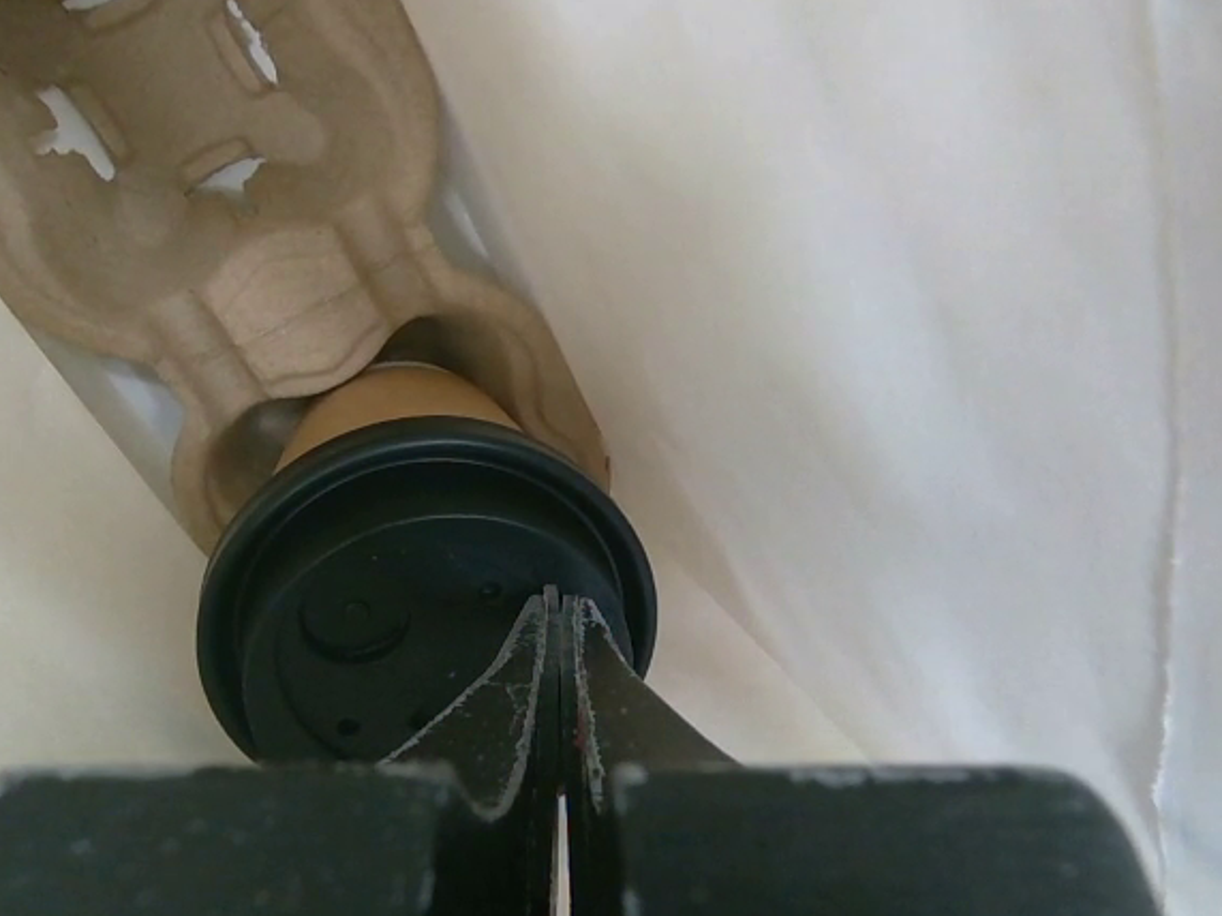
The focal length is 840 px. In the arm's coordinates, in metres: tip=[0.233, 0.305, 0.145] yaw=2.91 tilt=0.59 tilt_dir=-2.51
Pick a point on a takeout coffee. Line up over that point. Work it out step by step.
Takeout coffee: at (394, 615)
Where the gripper would land: (510, 561)
Gap right in the image ≈ -0.023 m
Gap up in the image ≈ -0.011 m
Image right, in the arm's axes = (cos(yaw), sin(yaw)) = (cos(2.91), sin(2.91)) = (-0.973, 0.230)
Image up, in the arm's axes = (-sin(yaw), cos(yaw)) = (-0.230, -0.973)
Move = gap right × image right + gap up × image up = -0.023 × (-0.973, 0.230) + (-0.011) × (-0.230, -0.973) = (0.025, 0.005) m
New position = tip + move = (0.233, 0.305) + (0.025, 0.005) = (0.258, 0.310) m
Length of the move = √(0.025² + 0.005²) = 0.025 m
Lined up already (within 0.02 m)? 0.025 ≥ 0.02, so no
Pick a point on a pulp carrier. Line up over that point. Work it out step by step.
Pulp carrier: at (257, 187)
Where the gripper would land: (510, 561)
Gap right in the image ≈ -0.030 m
Gap up in the image ≈ 0.066 m
Image right, in the arm's axes = (cos(yaw), sin(yaw)) = (cos(2.91), sin(2.91)) = (-0.973, 0.230)
Image up, in the arm's axes = (-sin(yaw), cos(yaw)) = (-0.230, -0.973)
Move = gap right × image right + gap up × image up = -0.030 × (-0.973, 0.230) + 0.066 × (-0.230, -0.973) = (0.014, -0.071) m
New position = tip + move = (0.233, 0.305) + (0.014, -0.071) = (0.247, 0.234) m
Length of the move = √(0.014² + (-0.071)²) = 0.072 m
Lined up already (within 0.02 m)? 0.072 ≥ 0.02, so no
